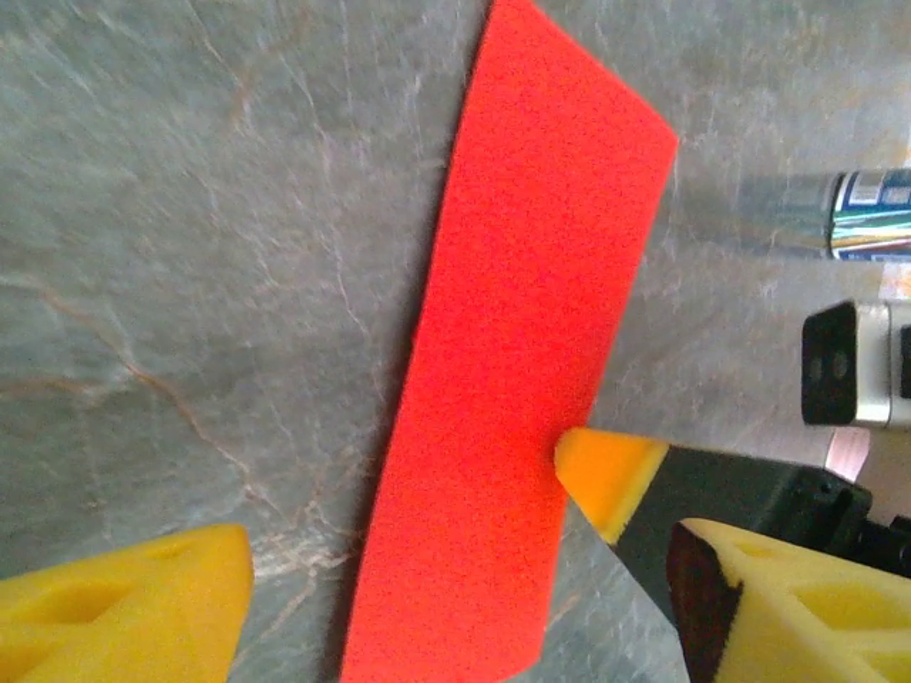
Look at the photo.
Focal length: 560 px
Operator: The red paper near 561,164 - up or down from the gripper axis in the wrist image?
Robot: up
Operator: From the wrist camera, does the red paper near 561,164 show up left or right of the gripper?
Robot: right
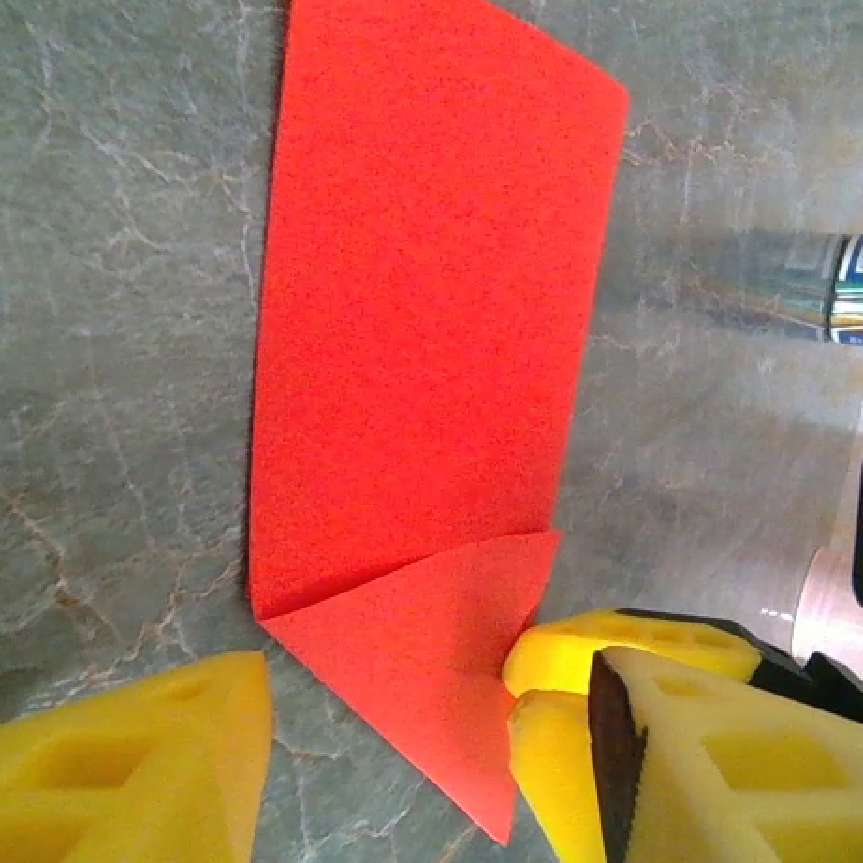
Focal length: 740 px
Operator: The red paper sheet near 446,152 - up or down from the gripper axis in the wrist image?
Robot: up
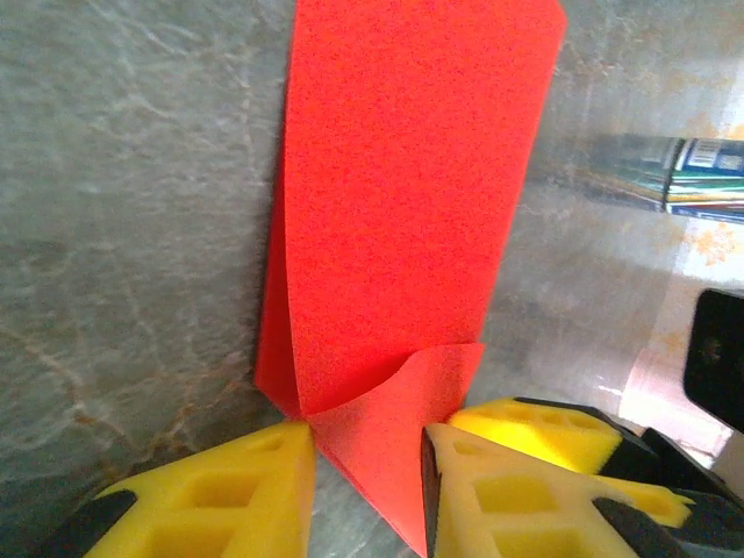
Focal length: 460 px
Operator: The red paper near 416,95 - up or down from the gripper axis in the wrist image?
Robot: up
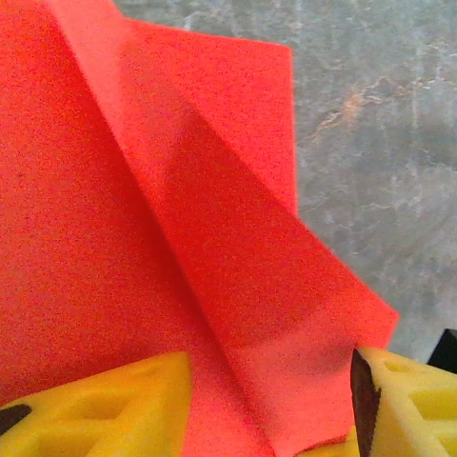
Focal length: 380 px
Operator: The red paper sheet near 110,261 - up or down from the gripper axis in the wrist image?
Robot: up
